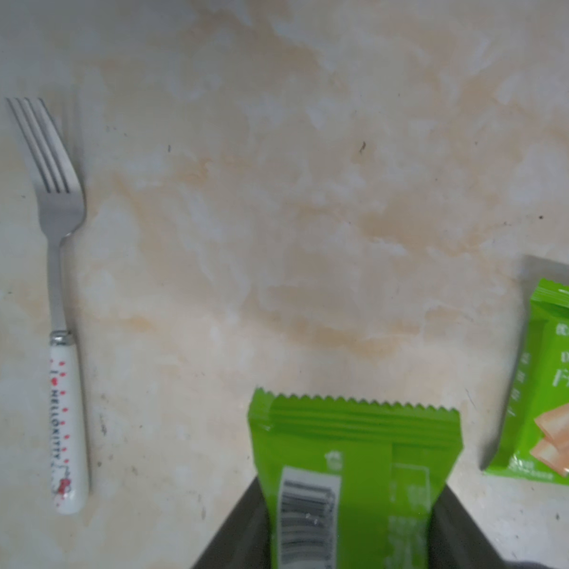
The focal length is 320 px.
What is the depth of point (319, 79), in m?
0.135
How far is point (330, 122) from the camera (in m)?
0.137
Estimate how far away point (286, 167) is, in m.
0.140
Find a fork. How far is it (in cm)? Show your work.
Pixel: (60, 196)
Endpoints: (39, 99), (86, 501)
Size in the image = sqrt((86 - 39)^2 + (501 - 99)^2) = 405 px
Physical size: about 17.8 cm
Depth = focal length * physical size / size in the image = 320 * 17.8 / 405 = 14.1 cm
